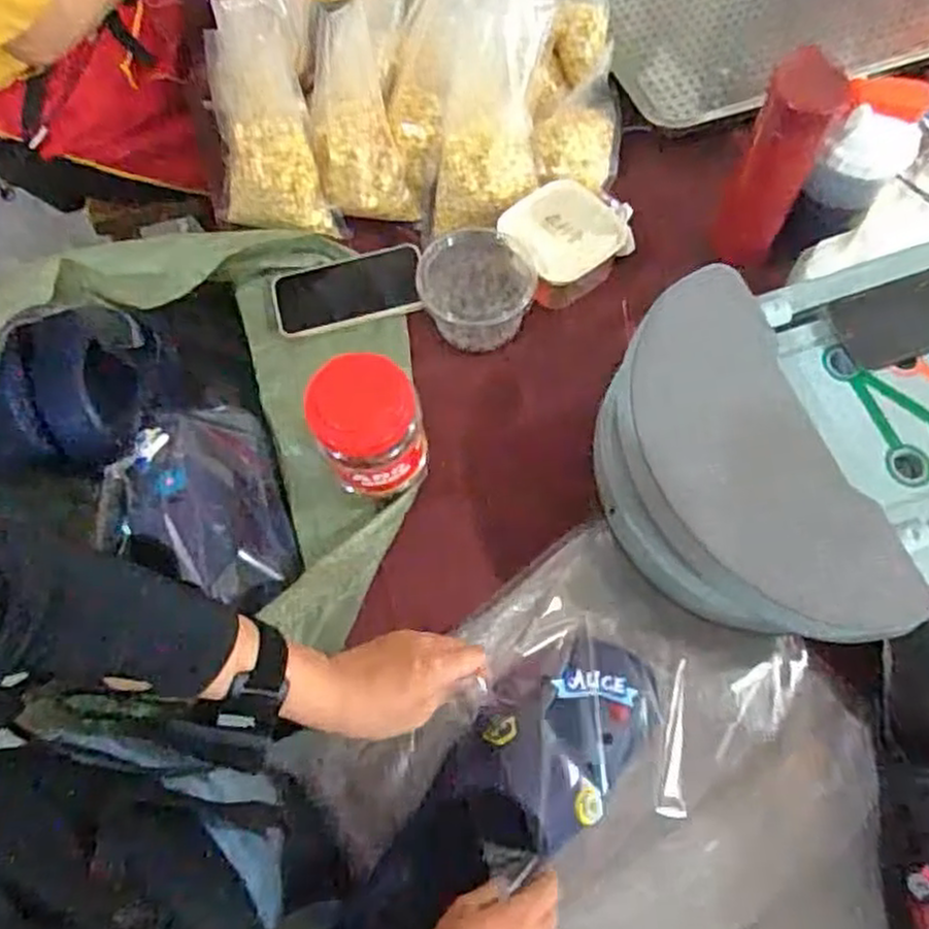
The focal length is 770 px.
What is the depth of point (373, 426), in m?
0.637
